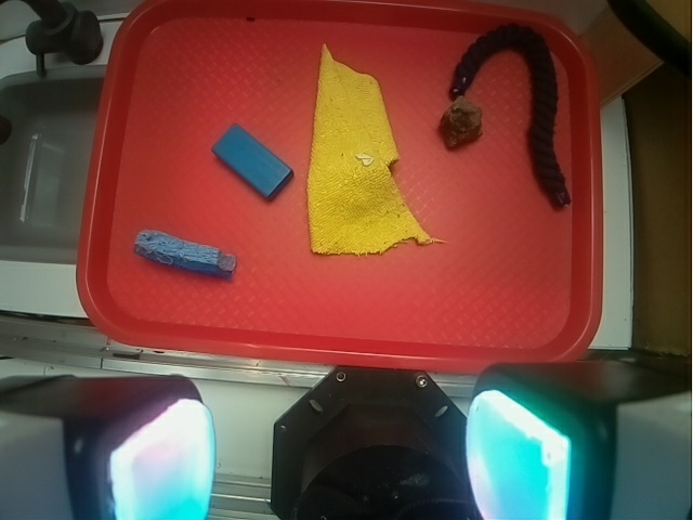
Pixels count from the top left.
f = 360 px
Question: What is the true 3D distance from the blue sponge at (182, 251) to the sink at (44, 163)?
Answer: Looks like 16.6 centimetres.

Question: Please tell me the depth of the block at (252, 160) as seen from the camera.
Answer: I'd estimate 28.2 centimetres.

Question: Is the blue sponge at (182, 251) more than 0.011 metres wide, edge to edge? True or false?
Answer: True.

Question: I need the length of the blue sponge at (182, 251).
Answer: It's about 8.0 centimetres long.

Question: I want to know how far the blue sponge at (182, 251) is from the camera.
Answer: 27.2 centimetres from the camera.

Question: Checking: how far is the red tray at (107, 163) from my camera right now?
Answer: It's 28.7 centimetres away.

